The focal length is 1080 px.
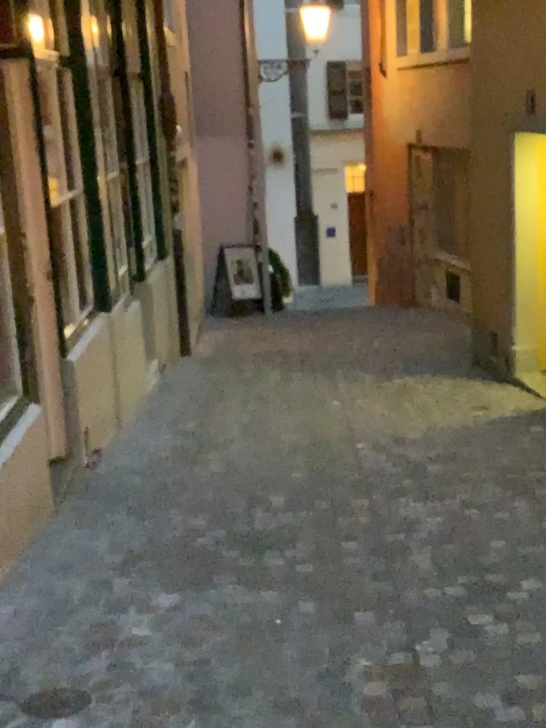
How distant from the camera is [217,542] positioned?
14.5 feet

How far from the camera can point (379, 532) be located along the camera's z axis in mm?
4496

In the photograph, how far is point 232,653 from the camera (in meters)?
3.32

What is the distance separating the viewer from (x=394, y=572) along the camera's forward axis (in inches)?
159

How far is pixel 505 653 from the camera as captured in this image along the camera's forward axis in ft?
10.7

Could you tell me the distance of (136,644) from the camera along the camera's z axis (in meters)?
3.41
